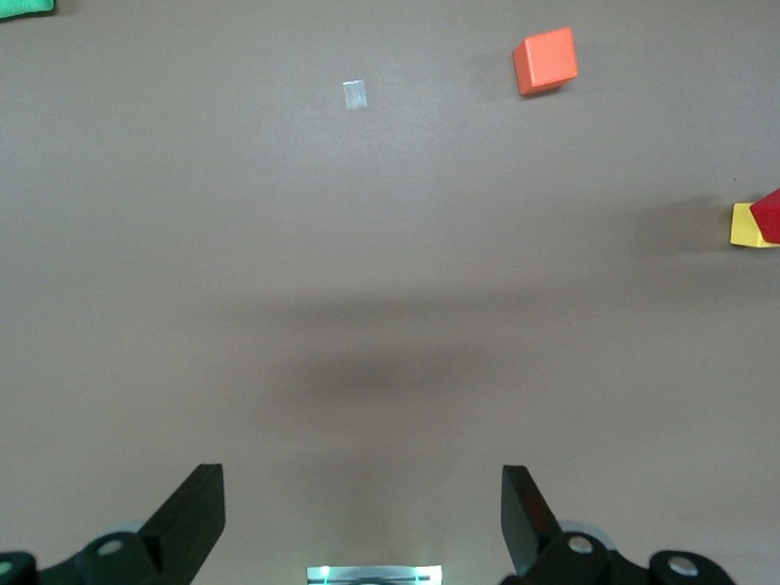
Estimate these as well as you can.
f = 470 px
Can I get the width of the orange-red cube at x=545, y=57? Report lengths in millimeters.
I'd say 60 millimeters.
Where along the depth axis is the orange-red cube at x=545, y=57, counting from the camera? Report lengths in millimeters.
That's 487 millimeters.
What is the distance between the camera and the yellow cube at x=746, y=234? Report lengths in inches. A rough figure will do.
The camera is 22 inches from the yellow cube at x=746, y=234.
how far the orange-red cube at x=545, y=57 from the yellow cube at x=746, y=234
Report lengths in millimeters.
About 323 millimeters apart.
